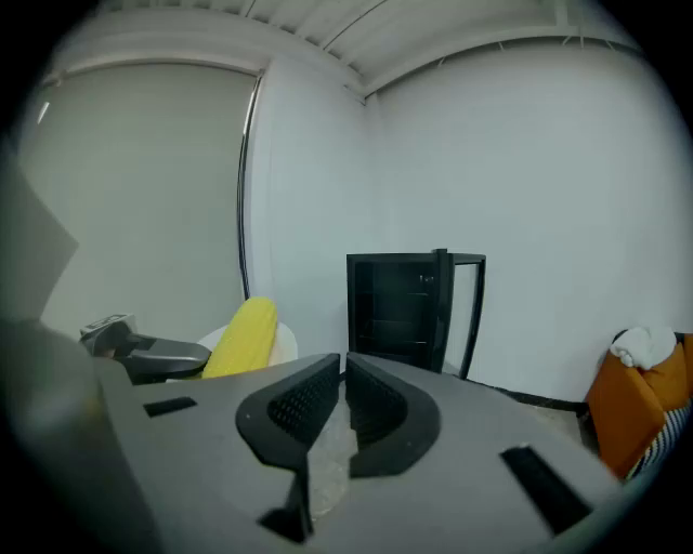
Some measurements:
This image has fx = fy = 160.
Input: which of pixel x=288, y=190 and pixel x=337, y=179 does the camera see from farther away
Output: pixel x=337, y=179
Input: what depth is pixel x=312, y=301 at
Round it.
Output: approximately 41 inches
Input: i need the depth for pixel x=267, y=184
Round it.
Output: approximately 32 inches
